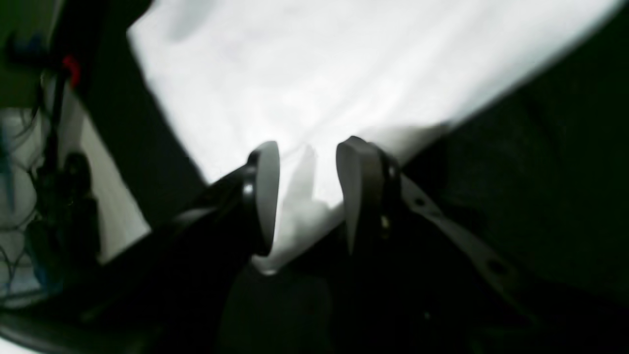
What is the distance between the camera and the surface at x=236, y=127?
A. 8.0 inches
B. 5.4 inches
A. 8.0 inches
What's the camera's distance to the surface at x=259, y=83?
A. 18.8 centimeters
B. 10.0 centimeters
A. 18.8 centimeters
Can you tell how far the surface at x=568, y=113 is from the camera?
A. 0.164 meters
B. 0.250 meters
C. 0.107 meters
C. 0.107 meters
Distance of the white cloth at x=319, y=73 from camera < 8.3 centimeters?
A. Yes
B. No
B. No
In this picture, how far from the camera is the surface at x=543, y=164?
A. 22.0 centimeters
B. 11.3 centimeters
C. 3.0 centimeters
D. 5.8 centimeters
B. 11.3 centimeters
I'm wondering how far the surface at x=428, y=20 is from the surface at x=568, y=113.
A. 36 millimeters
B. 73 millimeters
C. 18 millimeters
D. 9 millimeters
B. 73 millimeters
